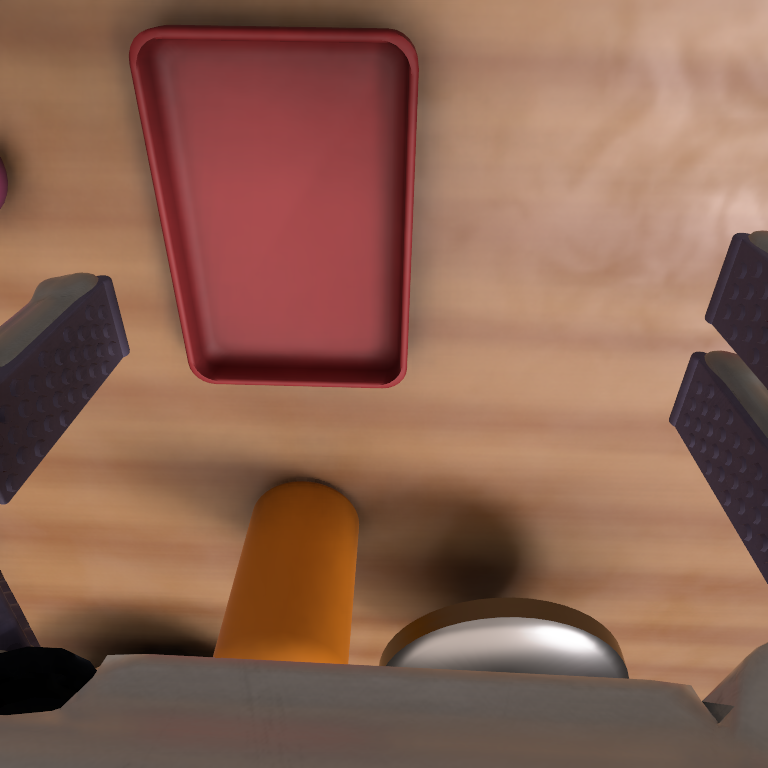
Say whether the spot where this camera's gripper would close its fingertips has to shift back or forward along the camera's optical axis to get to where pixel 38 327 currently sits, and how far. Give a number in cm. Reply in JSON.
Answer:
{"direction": "back", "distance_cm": 2.3}

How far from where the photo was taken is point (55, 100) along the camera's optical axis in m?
0.21

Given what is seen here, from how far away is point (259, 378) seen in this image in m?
0.26

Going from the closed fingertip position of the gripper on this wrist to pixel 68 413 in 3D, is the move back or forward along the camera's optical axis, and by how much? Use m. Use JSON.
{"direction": "back", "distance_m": 0.018}

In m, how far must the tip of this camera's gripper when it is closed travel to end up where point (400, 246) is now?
0.11

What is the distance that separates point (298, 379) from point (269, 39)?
4.90 inches

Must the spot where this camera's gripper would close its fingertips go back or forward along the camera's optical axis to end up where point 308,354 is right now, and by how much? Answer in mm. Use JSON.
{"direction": "forward", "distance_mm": 136}

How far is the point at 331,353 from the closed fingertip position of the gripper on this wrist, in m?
0.14

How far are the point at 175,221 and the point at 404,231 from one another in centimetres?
8.4

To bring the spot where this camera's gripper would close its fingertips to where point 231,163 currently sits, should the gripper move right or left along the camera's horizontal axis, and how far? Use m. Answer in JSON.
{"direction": "left", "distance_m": 0.059}

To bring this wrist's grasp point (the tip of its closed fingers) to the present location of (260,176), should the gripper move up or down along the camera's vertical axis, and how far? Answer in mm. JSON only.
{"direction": "up", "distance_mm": 63}

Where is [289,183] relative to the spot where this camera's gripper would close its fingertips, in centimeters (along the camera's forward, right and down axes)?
(9.5, -3.9, -6.0)

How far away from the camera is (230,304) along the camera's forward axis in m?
0.25

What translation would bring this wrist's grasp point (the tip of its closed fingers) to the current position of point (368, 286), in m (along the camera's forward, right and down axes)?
(0.118, -0.011, -0.026)

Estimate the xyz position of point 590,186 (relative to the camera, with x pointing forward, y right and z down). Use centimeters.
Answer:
(22.6, 7.6, -7.2)

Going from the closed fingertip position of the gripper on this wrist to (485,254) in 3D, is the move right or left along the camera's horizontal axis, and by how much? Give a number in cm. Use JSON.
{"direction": "right", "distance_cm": 3.5}

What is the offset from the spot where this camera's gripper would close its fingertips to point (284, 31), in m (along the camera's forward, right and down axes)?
(0.056, -0.034, -0.093)

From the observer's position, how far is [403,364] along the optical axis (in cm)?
25.0

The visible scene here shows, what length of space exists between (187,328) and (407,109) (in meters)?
0.12

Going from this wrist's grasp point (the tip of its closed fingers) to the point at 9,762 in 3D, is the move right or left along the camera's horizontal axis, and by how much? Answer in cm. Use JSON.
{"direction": "left", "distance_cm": 2.6}
